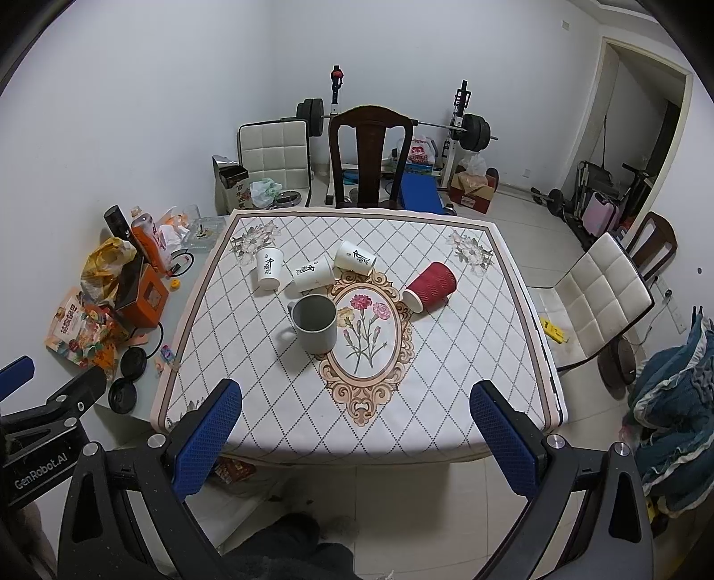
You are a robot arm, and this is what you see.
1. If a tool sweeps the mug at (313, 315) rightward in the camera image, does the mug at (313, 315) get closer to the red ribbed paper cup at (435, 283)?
yes
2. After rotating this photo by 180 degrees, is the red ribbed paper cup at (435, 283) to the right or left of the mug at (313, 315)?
left
